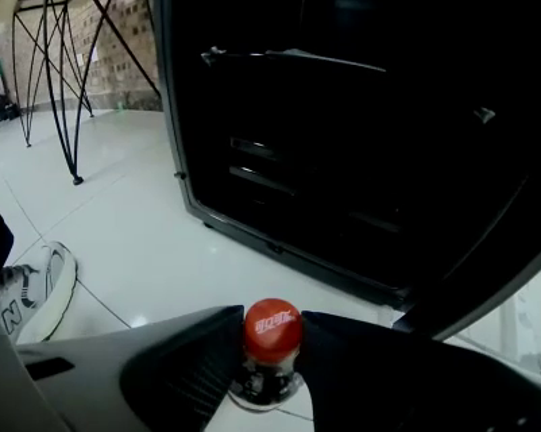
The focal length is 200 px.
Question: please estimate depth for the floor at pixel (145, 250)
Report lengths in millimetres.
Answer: Roughly 309 millimetres from the viewpoint.

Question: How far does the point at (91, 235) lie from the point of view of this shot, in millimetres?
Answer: Close to 327 millimetres.

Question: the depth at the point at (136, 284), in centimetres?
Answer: Close to 26.4 centimetres.

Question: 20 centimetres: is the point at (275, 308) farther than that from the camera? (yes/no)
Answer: No

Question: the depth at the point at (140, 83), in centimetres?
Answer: It's 92.6 centimetres away.

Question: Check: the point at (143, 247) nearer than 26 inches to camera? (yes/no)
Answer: Yes

